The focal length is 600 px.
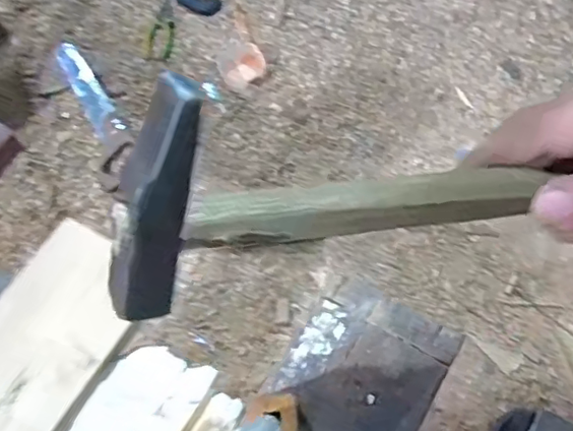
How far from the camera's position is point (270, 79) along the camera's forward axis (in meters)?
1.300

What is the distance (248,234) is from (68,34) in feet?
2.056

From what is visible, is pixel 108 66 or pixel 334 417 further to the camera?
pixel 108 66

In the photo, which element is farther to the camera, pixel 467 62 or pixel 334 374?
pixel 467 62

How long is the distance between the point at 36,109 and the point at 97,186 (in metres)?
0.236

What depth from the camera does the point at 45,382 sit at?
0.552 metres

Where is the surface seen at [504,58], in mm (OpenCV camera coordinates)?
(473, -341, 1300)

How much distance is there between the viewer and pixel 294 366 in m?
0.535

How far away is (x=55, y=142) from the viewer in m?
1.247

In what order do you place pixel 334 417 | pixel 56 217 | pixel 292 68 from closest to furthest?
pixel 334 417 → pixel 56 217 → pixel 292 68

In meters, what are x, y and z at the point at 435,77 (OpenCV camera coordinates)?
(0.322, -0.298, 1.297)

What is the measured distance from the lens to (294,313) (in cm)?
109.0

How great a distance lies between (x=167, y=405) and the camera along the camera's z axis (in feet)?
1.833

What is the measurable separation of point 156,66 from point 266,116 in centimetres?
26.5

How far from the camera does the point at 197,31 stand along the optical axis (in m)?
1.354

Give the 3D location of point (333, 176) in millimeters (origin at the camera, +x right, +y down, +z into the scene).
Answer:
(96, -79, 1215)

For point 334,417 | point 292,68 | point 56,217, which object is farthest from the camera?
point 292,68

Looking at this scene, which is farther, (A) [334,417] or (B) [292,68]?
(B) [292,68]

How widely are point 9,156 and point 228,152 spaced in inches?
23.95

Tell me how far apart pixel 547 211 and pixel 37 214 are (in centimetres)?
113.7

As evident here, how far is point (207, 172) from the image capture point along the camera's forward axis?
1.214 m

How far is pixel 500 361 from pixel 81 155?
905 mm

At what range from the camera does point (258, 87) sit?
1299 mm
